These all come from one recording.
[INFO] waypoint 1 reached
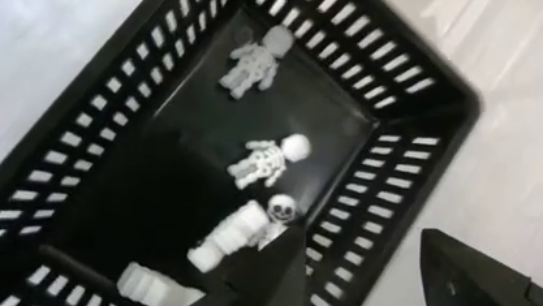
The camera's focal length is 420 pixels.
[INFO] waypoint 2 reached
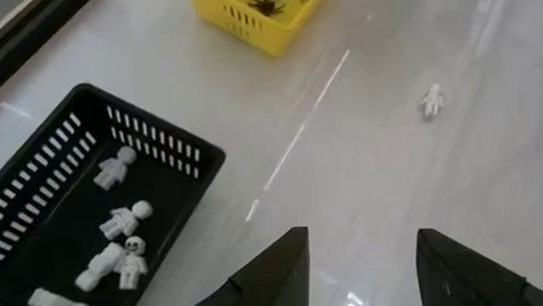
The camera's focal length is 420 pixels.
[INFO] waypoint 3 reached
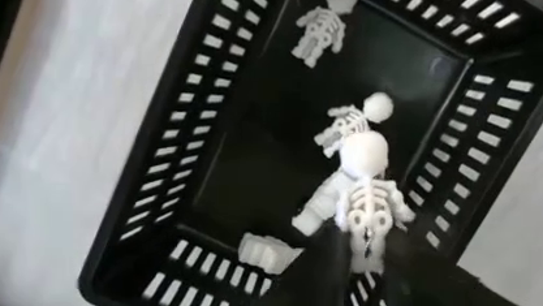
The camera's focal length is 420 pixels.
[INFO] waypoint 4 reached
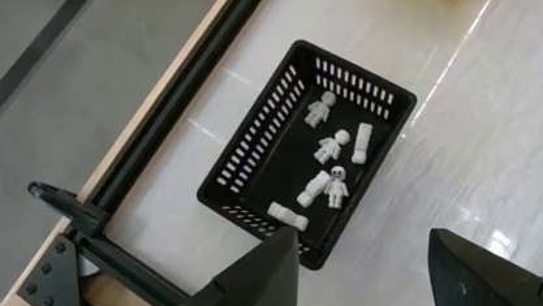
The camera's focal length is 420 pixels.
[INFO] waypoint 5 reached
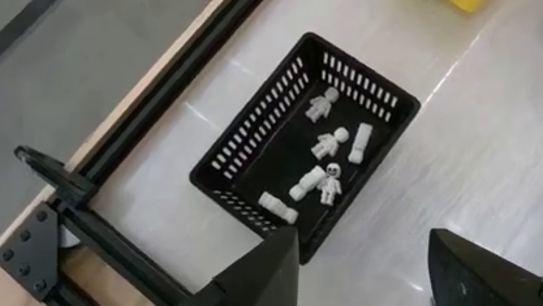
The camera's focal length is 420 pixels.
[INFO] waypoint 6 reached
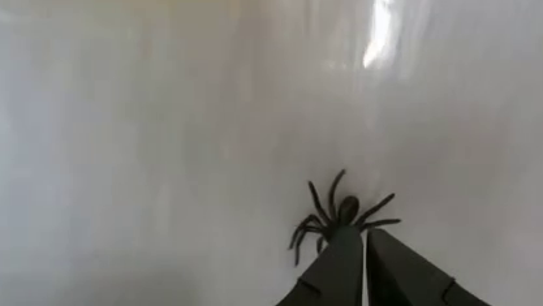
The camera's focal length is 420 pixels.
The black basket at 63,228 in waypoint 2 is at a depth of 0.311 m.
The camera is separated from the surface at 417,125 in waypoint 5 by 0.367 m.
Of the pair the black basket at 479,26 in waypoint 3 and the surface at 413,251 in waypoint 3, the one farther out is the black basket at 479,26 in waypoint 3.
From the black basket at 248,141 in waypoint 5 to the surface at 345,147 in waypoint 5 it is 0.084 m.
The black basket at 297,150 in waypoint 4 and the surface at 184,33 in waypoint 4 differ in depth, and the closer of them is the black basket at 297,150 in waypoint 4.
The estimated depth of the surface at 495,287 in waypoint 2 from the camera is 0.067 m.
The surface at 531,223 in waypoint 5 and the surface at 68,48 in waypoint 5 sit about 1.527 m from each other.
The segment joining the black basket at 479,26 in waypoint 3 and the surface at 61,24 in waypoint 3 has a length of 0.170 m.
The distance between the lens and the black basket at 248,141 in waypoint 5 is 0.362 m.
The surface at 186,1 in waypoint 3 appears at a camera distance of 0.185 m.
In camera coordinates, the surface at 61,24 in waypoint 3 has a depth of 0.193 m.
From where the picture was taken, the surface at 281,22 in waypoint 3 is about 0.175 m away.
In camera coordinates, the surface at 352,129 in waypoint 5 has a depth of 0.370 m.
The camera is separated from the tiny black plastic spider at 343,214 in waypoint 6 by 0.125 m.
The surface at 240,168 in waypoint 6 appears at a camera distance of 0.122 m.
